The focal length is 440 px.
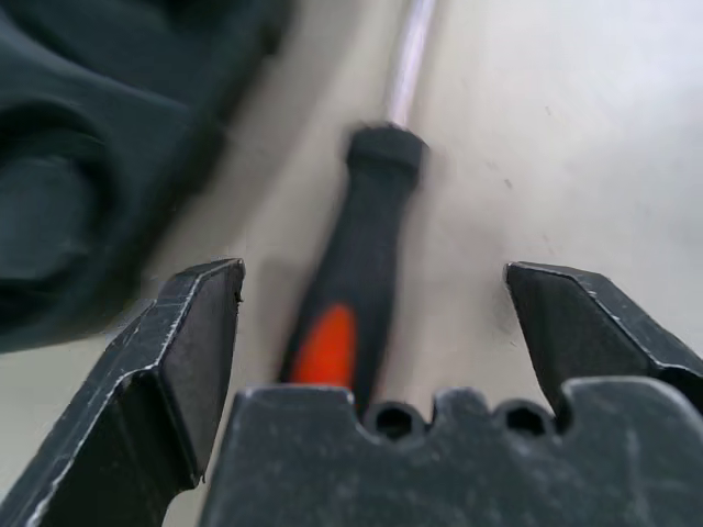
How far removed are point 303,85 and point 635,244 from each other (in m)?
0.098

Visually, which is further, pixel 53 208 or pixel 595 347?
pixel 53 208

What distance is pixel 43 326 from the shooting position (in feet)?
0.324

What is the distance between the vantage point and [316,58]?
12.3cm

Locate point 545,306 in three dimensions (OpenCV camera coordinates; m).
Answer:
(0.039, 0.010, 0.087)

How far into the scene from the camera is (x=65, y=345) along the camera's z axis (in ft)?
0.375

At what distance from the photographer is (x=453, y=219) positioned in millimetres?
115

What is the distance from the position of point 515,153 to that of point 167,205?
0.303 ft

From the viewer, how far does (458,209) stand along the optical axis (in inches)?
4.54

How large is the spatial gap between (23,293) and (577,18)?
162 mm

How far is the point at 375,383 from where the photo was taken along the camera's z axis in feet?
0.344

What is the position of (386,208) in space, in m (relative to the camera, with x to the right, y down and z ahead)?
(0.010, -0.013, 0.113)

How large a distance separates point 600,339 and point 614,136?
0.072 metres

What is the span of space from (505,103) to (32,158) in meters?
0.125

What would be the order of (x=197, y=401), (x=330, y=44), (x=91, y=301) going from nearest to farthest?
1. (x=197, y=401)
2. (x=91, y=301)
3. (x=330, y=44)

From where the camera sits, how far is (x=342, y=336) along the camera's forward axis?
4.06 inches

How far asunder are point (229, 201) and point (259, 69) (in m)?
0.039

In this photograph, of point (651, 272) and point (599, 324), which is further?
point (651, 272)

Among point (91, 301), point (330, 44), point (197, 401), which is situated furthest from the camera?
point (330, 44)

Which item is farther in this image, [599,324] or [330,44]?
[330,44]

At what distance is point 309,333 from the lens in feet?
0.343

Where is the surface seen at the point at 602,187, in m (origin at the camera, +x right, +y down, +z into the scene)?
(0.067, -0.019, 0.114)

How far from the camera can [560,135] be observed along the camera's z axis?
0.386ft
